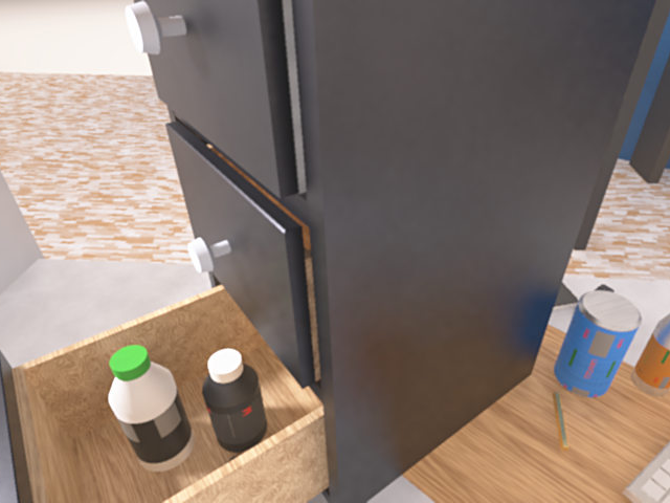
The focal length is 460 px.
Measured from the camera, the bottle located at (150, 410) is 0.42 m away.
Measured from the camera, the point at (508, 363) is 0.50 m away.
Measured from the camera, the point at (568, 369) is 0.53 m away.
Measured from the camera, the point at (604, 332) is 0.47 m away.
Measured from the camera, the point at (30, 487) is 0.35 m away.
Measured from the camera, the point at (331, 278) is 0.27 m away.
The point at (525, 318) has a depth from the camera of 0.47 m.
